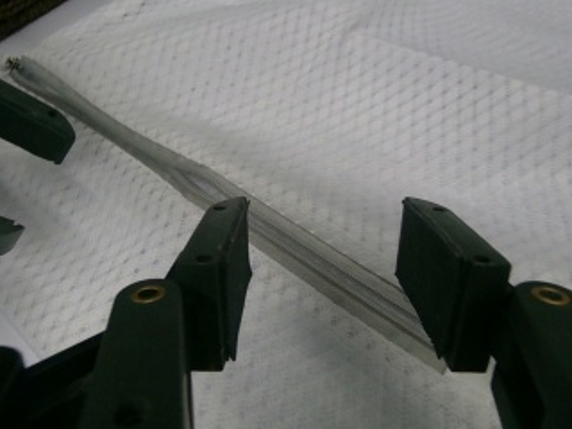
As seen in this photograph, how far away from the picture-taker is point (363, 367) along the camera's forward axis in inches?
4.99

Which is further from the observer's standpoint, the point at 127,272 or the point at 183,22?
the point at 183,22

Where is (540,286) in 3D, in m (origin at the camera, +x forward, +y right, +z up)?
(0.071, 0.047, -0.013)

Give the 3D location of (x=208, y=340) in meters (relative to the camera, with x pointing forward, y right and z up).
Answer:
(0.072, -0.014, -0.023)

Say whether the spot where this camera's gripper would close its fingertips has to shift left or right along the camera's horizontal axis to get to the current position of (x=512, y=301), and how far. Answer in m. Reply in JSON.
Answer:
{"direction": "right", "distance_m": 0.031}

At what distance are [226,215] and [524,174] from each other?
12.3 centimetres

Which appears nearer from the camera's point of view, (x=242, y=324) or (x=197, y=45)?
(x=242, y=324)

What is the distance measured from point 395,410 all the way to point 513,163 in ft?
0.34

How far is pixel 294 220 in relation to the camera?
15.1cm

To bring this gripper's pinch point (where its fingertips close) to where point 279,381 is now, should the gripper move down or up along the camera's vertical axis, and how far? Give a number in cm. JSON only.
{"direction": "down", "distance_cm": 4.9}

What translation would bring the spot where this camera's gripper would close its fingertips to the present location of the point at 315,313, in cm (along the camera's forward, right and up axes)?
(2.4, 0.0, -2.8)

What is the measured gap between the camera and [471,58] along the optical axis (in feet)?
0.59

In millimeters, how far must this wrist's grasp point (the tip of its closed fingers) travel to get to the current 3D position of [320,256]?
35

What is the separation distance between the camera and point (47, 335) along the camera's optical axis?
5.54 inches

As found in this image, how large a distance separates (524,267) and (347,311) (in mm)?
63

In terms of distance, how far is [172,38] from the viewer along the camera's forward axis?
0.683 feet

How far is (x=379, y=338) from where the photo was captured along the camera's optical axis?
130 millimetres

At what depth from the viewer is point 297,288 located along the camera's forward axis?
14.2cm

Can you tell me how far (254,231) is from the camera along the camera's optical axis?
0.15 metres

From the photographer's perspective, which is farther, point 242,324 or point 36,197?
point 36,197

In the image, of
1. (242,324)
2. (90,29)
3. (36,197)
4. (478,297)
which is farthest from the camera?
(90,29)

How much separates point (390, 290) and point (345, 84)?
10.1cm

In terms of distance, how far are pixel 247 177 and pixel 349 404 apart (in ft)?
0.31

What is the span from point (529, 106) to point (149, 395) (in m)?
0.18

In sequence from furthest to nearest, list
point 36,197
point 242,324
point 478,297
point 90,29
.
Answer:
point 90,29
point 36,197
point 242,324
point 478,297

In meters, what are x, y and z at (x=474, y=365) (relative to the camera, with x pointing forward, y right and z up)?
(0.075, 0.037, -0.030)

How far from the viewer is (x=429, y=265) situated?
0.279 ft
